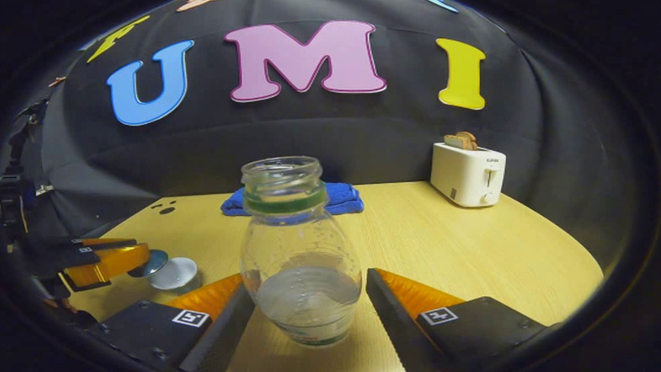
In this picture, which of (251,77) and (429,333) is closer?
(429,333)

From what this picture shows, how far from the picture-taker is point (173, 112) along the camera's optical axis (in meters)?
0.500

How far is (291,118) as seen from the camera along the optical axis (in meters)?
0.558

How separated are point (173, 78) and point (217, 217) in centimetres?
48.6

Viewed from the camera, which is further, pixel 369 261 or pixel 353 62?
pixel 353 62

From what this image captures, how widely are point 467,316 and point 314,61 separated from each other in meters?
0.600

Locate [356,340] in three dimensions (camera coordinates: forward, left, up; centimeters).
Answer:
(16.4, -3.2, -16.9)

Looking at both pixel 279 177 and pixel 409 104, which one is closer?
pixel 279 177

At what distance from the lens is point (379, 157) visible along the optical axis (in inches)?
24.86

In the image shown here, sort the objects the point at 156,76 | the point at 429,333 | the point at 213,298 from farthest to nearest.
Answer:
the point at 156,76, the point at 213,298, the point at 429,333

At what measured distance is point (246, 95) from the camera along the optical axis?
0.509 meters

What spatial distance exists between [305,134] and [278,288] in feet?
1.765

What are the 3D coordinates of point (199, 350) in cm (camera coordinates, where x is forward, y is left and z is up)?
(4.4, 4.4, -6.3)

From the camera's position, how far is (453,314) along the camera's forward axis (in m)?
0.068

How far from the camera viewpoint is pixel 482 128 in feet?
1.950

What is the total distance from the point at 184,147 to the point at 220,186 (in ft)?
0.607

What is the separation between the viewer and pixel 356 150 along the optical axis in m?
0.617

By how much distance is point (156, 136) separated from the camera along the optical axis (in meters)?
0.527

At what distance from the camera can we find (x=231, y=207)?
49.6 cm

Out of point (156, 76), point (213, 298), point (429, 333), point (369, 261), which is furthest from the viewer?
point (156, 76)

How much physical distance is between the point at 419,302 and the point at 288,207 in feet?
0.279

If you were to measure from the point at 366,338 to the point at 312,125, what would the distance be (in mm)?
545

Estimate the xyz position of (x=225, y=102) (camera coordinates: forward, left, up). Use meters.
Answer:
(0.515, 0.273, 0.268)
